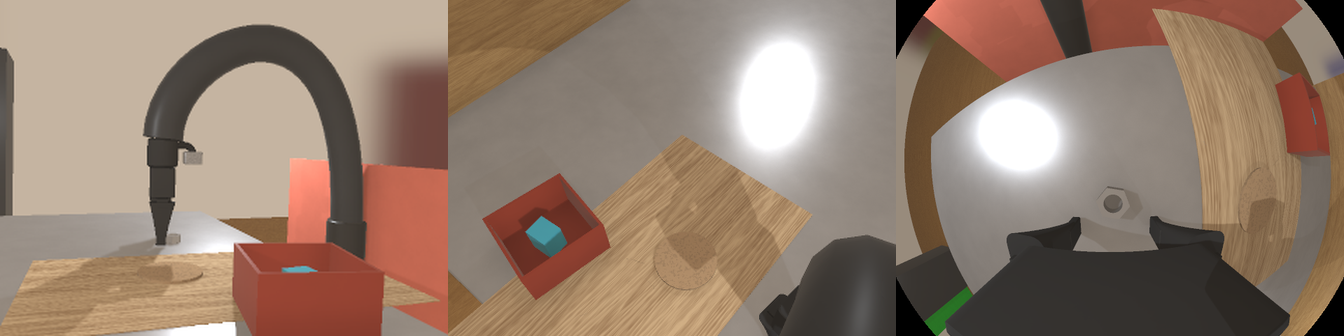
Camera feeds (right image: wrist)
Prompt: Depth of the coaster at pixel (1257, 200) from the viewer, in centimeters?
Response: About 14.3 cm.

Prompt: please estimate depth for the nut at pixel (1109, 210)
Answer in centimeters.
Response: The nut at pixel (1109, 210) sits about 13.4 cm away.

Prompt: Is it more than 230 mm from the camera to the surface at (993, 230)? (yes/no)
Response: No

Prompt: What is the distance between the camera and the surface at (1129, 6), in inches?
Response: It's about 10.2 in away.

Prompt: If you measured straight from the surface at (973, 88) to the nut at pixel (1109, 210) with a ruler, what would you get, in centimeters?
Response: My estimate is 181.3 cm.

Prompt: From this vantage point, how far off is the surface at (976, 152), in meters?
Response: The depth is 0.139 m.

